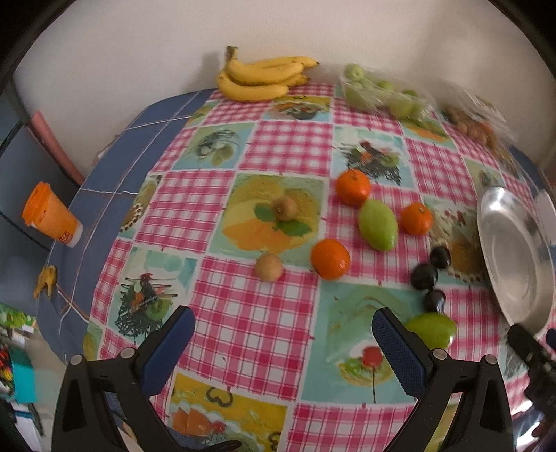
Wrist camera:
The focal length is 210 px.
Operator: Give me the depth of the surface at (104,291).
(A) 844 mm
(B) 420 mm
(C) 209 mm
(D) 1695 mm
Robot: C
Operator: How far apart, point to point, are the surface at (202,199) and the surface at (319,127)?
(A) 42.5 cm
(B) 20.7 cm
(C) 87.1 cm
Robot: B
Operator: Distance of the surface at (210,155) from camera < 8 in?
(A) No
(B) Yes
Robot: A
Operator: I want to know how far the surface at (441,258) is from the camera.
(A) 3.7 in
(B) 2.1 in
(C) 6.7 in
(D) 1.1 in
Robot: C
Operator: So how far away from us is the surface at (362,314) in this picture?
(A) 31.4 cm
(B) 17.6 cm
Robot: B
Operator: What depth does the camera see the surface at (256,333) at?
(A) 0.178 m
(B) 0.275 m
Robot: A
